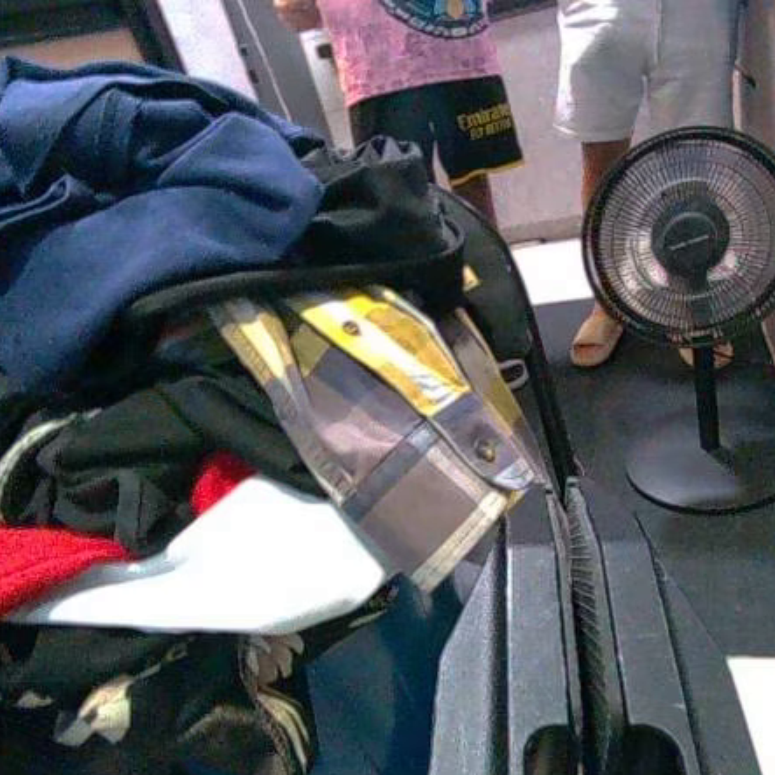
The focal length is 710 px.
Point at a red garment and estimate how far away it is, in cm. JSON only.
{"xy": [224, 471], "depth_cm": 32.4}
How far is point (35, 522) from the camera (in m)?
0.304
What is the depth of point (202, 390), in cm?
31.9
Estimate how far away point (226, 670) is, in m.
0.301
